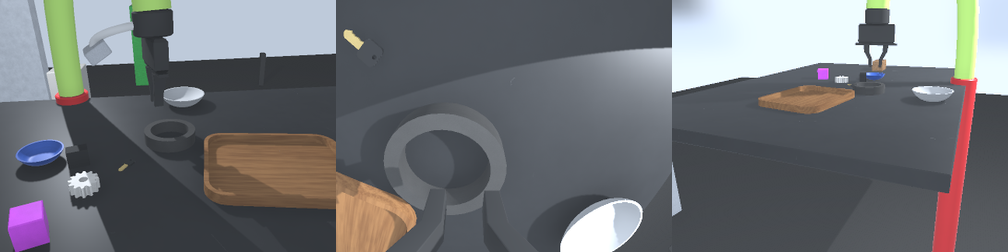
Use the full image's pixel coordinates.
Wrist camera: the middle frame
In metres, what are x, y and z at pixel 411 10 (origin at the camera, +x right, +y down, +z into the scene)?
(-0.064, -0.086, 0.145)

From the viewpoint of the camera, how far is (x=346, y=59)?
15.0 centimetres

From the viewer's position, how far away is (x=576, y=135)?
20.8 centimetres

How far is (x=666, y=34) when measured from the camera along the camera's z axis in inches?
6.88

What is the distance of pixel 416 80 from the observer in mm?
168

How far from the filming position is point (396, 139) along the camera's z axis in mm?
160

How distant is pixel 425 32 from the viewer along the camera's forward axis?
15.4 cm

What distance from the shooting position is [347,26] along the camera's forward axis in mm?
139

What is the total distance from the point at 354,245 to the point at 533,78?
30.8 centimetres

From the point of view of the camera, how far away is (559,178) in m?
0.227

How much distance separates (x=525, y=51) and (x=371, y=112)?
0.444 ft

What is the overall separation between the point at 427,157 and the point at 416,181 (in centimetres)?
2.7

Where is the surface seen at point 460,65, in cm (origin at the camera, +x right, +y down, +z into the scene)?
(-3.2, -4.6, 16.8)
